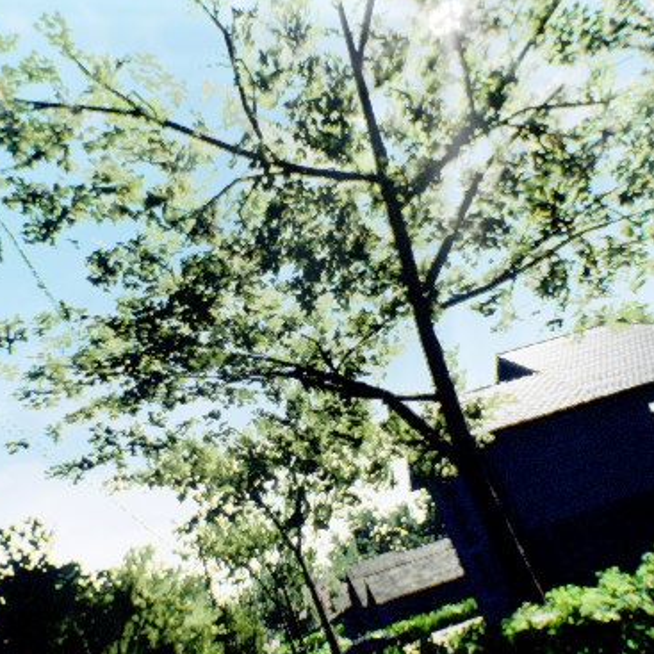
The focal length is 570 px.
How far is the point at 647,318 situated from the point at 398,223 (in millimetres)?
66383

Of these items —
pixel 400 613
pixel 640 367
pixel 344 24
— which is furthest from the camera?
pixel 400 613

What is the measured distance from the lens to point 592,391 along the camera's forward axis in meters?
21.7

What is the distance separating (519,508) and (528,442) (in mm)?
2386

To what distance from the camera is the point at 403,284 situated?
12.1 m

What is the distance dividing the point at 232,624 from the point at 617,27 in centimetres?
3869

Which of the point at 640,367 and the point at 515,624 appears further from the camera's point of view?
the point at 640,367

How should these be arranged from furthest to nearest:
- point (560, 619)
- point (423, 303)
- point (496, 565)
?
1. point (496, 565)
2. point (423, 303)
3. point (560, 619)

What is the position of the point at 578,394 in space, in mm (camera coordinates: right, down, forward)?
(9206, 2596, 21689)

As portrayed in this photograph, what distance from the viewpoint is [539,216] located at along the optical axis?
44.0ft

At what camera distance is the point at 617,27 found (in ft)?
33.4

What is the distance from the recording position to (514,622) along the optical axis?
8.59 m

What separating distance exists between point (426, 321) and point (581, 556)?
12.4 m

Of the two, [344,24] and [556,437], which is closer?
[344,24]

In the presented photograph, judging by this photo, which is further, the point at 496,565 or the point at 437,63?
the point at 496,565

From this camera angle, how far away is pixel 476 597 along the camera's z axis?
856 inches

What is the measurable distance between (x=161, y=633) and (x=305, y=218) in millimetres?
11558

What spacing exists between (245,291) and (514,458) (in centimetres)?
1283

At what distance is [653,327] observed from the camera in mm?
27182

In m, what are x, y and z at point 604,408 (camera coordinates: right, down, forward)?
(9.97, 3.05, 21.25)

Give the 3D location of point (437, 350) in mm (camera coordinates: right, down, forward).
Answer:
(2113, 496, 11283)

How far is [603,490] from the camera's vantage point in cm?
1980

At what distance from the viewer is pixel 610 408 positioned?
2126 cm
